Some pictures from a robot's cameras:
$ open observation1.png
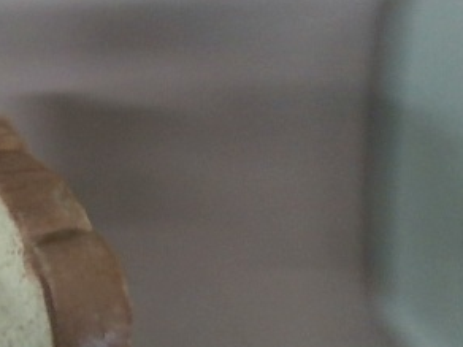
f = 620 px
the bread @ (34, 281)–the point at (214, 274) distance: 271 mm
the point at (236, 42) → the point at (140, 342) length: 208 mm
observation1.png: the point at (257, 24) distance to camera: 355 mm
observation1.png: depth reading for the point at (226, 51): 357 mm
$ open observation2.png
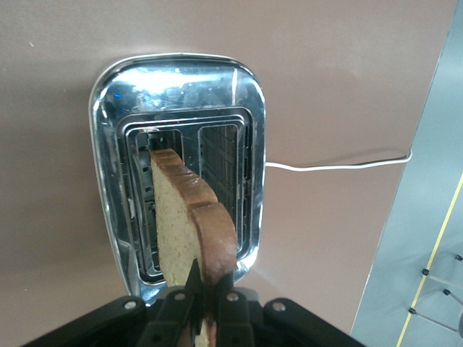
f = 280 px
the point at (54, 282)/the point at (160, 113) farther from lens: The point at (54, 282)
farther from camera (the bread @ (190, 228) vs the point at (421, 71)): The point at (421, 71)
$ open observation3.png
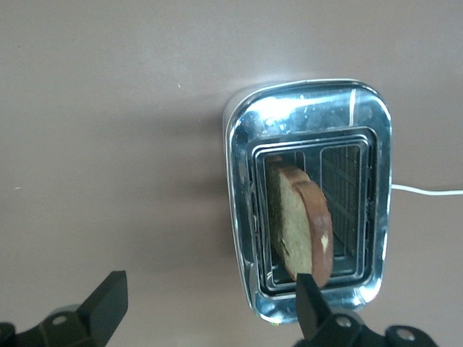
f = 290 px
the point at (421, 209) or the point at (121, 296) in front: The point at (121, 296)
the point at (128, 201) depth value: 454 mm
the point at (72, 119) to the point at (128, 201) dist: 144 mm
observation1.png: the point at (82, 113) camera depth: 353 mm
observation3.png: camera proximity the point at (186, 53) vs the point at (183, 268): The point at (186, 53)
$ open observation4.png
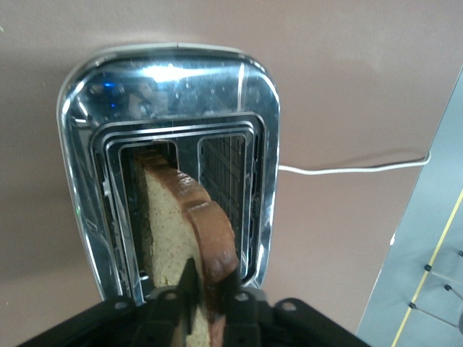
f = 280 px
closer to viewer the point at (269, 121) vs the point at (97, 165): The point at (97, 165)
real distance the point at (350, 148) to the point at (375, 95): 101 mm
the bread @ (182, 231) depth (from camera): 155 mm
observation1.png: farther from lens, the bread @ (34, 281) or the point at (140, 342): The point at (140, 342)
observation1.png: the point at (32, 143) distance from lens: 353 mm
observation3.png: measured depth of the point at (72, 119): 415 mm
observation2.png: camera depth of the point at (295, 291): 681 mm
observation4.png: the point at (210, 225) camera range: 141 mm
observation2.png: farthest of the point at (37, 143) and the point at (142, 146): The point at (37, 143)
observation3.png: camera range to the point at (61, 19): 380 mm
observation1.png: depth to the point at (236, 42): 356 mm
